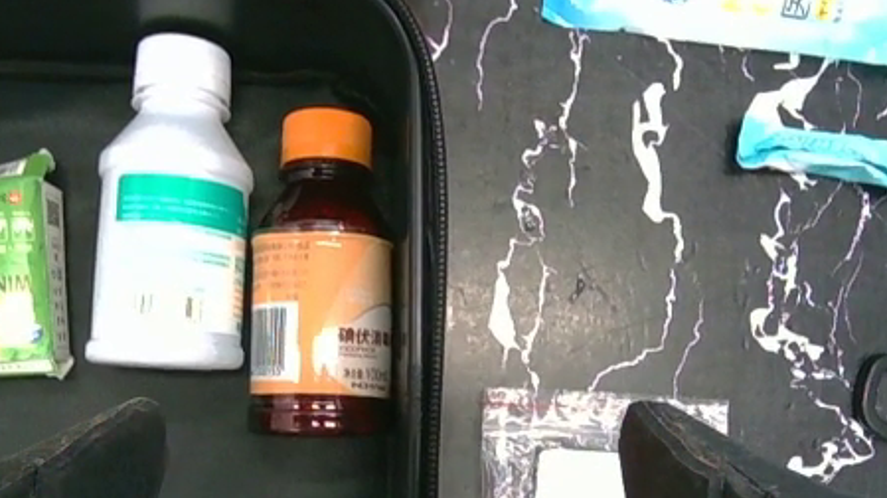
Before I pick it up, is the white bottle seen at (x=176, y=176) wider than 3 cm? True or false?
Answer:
true
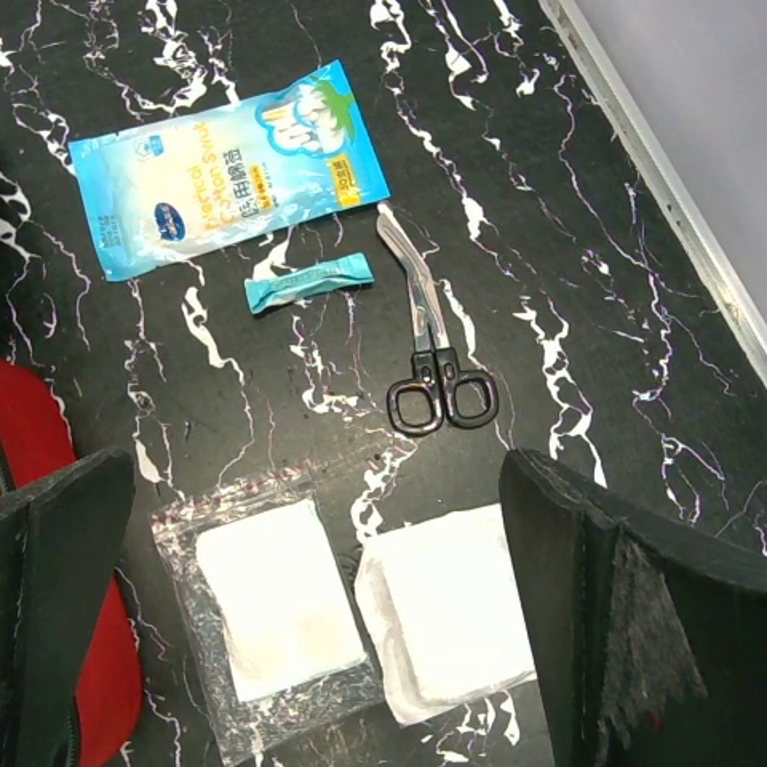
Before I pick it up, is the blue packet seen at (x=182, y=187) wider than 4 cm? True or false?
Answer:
true
